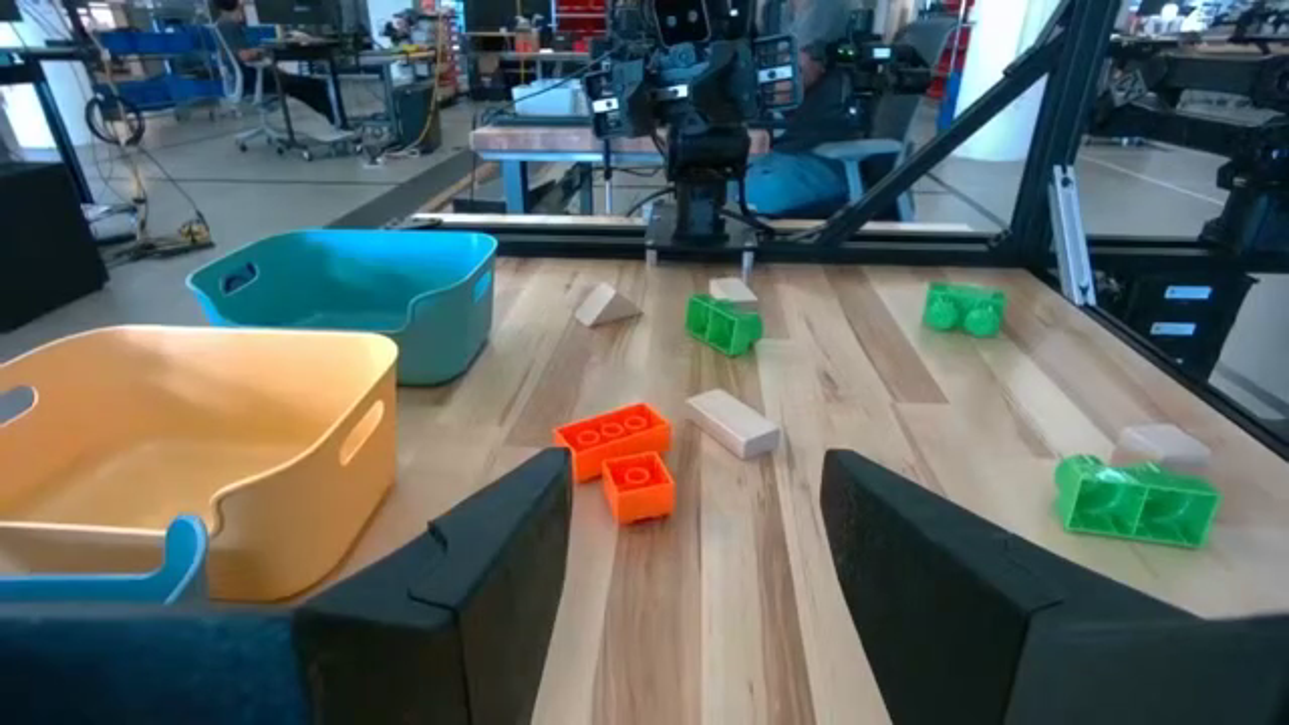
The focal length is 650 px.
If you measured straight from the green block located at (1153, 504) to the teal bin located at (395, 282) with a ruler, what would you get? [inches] It's about 22.3 inches.
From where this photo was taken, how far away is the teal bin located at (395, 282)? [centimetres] 58.5 centimetres.
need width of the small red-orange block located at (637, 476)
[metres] Around 0.037 metres across.
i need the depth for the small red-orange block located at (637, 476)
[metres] About 0.360 metres from the camera.
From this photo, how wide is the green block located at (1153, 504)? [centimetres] I'd say 3.9 centimetres.
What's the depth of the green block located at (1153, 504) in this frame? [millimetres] The depth is 330 millimetres.
